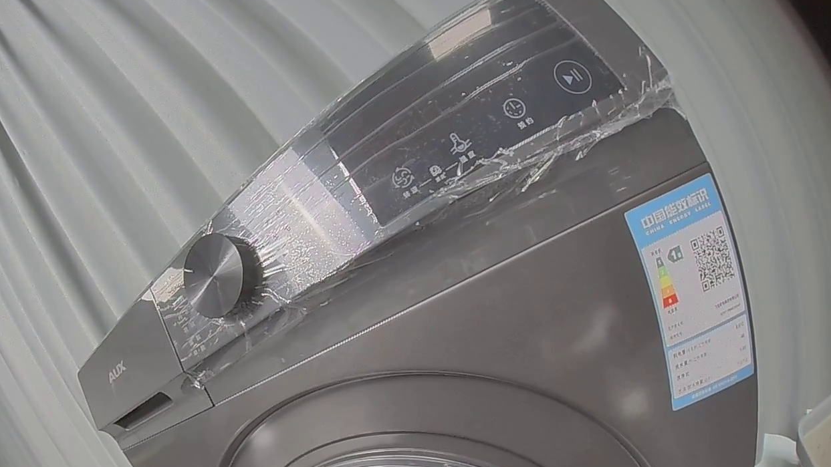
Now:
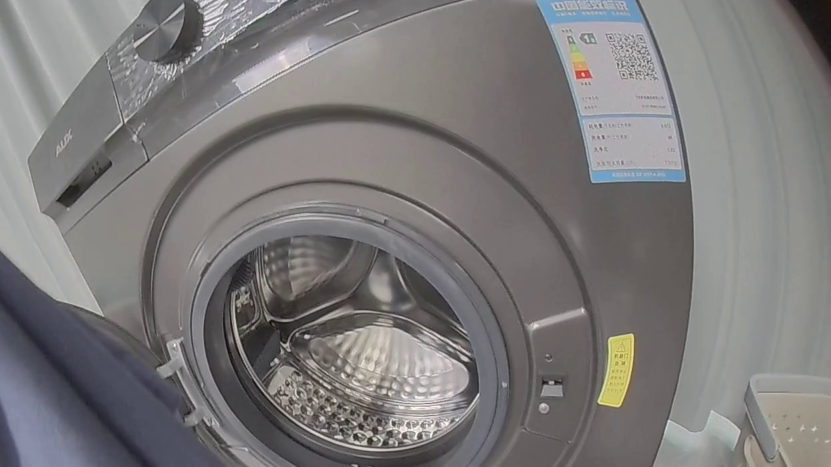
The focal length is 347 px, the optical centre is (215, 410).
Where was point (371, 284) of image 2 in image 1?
hidden
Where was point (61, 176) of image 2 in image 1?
[118, 404]
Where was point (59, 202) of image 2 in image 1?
[118, 424]
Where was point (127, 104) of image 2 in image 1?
[184, 350]
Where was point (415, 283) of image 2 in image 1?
hidden
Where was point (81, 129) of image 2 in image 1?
[134, 361]
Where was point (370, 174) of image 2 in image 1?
[453, 427]
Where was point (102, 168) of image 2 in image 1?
[162, 400]
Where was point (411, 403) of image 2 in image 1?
out of view
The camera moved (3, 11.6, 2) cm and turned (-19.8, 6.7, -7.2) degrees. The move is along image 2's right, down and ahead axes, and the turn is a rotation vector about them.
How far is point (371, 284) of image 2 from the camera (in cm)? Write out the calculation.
Same point in image 1: hidden, so can't triangulate
Depth by eye ≈ 51.6 cm
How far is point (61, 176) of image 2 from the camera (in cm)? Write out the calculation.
Same point in image 1: (118, 404)
Lens distortion: too large to triangulate
Depth by eye ≈ 33.3 cm
